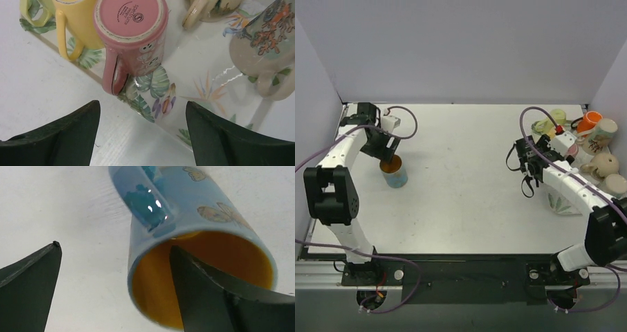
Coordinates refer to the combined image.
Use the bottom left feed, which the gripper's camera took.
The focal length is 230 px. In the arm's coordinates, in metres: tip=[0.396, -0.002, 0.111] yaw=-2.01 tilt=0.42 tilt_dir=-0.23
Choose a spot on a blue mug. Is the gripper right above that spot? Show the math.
Blue mug: at (192, 226)
Where the gripper would land: (126, 199)
Error right in the picture ~ 0.042 m
Error up in the picture ~ 0.031 m (measured parallel to the ground, though from here the point appears below the landing spot)
Picture right, in the arm's axes = (cos(yaw), sin(yaw)) = (cos(-2.01), sin(-2.01)) = (-0.425, -0.905)
Picture up, in the arm's axes = (-sin(yaw), cos(yaw)) = (0.905, -0.425)
Move = error right * picture right + error up * picture up = 0.042 * (-0.425, -0.905) + 0.031 * (0.905, -0.425) = (0.010, -0.051) m
New position = tip + move = (0.396, -0.002) + (0.010, -0.051) = (0.406, -0.053) m
Distance to move = sqrt(0.010**2 + (-0.051)**2) = 0.052 m
Lined up (within 0.02 m)? 0.052 >= 0.02, so no
